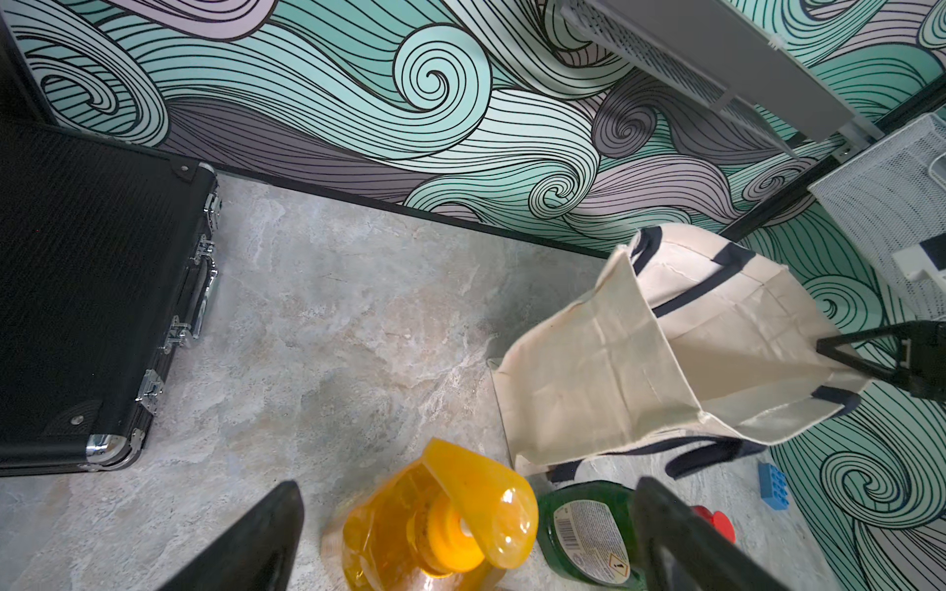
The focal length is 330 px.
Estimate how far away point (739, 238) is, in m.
0.783
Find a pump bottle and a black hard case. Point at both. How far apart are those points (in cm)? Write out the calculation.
Pump bottle: pixel (435, 522), depth: about 15.3 cm
Black hard case: pixel (86, 297), depth: about 27.3 cm
Offset in the image plane: about 31.5 cm
Depth offset = 27.3 - 15.3 = 12.0 cm
Total distance = sqrt(offset in the image plane^2 + depth offset^2) = sqrt(31.5^2 + 12.0^2) = 33.7 cm
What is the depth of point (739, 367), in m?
0.451
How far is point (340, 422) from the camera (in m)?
0.363
